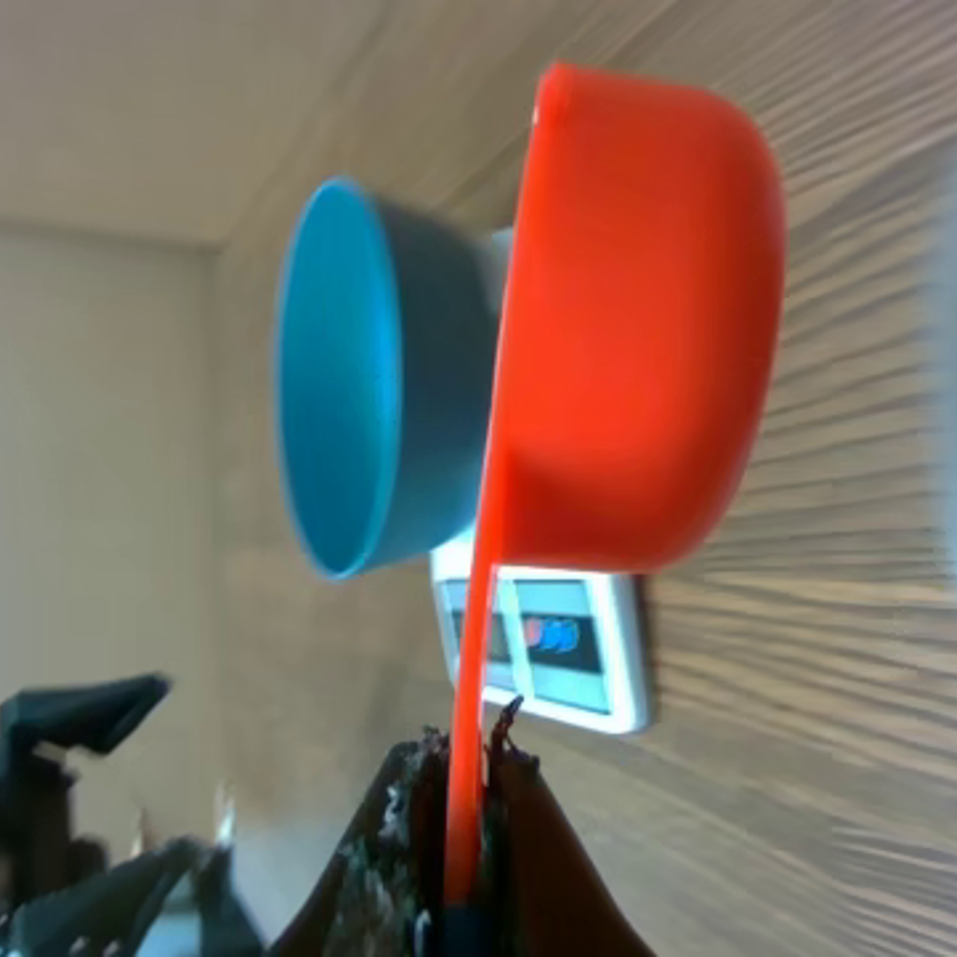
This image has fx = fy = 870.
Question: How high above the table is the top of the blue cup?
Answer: about 10.5 cm

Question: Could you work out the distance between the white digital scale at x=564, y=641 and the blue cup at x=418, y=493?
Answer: about 9.6 cm

